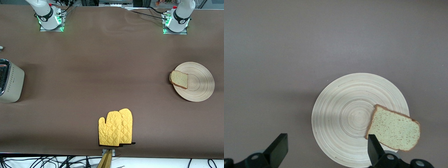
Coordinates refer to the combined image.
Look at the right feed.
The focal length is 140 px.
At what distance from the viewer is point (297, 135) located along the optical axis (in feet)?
1.497

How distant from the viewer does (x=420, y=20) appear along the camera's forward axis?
1.360ft

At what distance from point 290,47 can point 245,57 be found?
15.0 cm

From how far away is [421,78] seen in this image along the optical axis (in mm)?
434

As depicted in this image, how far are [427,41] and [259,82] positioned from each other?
55.1 centimetres

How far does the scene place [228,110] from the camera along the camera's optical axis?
1.466ft

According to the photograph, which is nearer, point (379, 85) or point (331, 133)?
point (379, 85)

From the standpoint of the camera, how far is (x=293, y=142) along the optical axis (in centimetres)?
45.9

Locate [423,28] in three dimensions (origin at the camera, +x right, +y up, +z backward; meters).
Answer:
(0.270, 0.176, -0.417)

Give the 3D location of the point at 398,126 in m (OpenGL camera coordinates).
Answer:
(0.181, -0.121, -0.399)

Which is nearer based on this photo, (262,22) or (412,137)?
(412,137)

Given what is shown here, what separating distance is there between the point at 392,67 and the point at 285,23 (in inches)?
14.17

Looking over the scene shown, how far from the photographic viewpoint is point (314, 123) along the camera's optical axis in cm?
41.6

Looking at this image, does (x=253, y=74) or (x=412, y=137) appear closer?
(x=412, y=137)

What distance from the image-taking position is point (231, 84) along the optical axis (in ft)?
1.437

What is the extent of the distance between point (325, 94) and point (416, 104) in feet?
0.990

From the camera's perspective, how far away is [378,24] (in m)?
0.416
